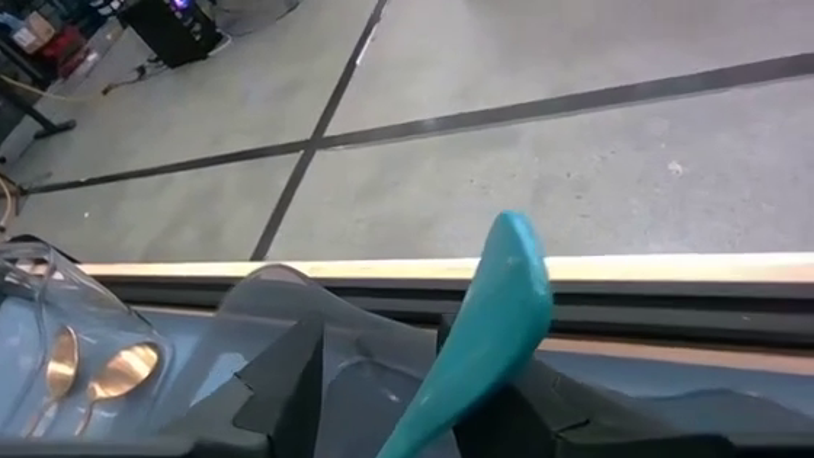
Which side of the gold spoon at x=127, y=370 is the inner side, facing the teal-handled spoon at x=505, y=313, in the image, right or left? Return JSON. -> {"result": "right"}
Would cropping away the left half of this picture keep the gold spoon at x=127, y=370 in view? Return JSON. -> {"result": "no"}
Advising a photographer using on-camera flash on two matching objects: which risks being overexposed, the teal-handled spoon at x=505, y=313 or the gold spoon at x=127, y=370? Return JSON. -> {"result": "the teal-handled spoon"}
